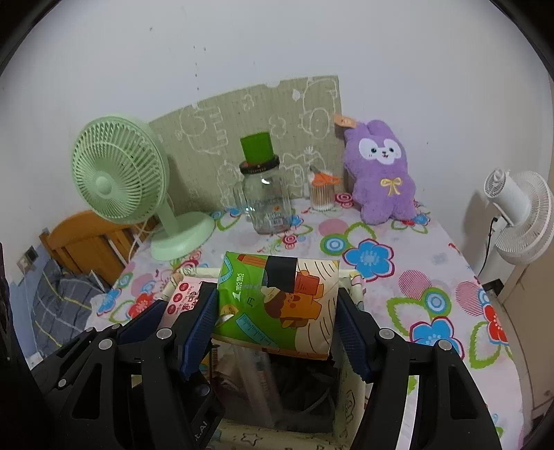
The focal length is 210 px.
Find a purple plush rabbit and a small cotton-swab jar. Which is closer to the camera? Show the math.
Purple plush rabbit: at (376, 161), depth ~ 34.8 cm
Small cotton-swab jar: at (322, 196), depth ~ 43.0 cm
Comparison: 34.8 < 43.0
Answer: purple plush rabbit
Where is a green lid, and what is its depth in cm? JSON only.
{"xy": [256, 146], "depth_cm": 32.9}
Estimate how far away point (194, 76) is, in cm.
35.0
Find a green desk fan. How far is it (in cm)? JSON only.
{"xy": [120, 168], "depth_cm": 25.4}
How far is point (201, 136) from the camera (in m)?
0.44
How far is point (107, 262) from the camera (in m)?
0.69
